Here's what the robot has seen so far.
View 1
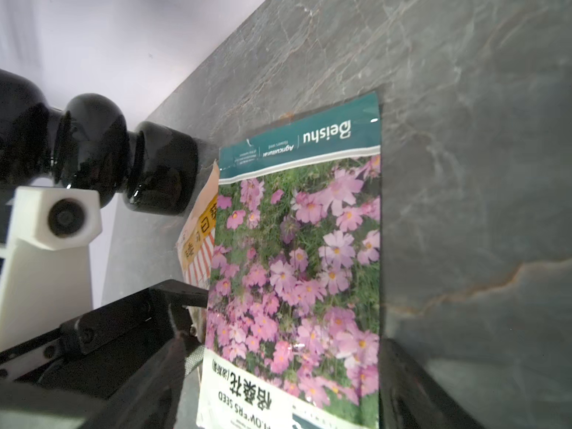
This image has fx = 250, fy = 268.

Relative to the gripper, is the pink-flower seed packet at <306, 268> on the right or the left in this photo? Right.
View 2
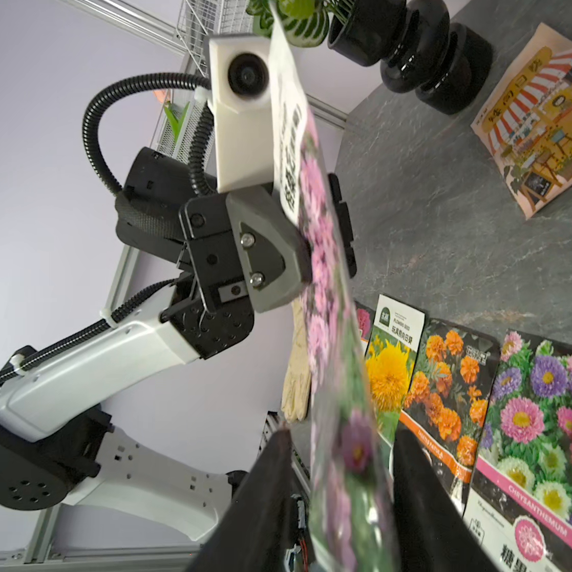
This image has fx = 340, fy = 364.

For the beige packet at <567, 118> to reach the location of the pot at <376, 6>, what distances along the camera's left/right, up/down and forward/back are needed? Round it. Left 0.16 m; up 0.13 m; forward 0.06 m.
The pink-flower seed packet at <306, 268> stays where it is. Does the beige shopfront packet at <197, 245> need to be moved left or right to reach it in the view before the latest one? Right.
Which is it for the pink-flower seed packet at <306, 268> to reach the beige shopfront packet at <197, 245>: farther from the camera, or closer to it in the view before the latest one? Farther.
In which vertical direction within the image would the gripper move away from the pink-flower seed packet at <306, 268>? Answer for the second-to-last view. Down.
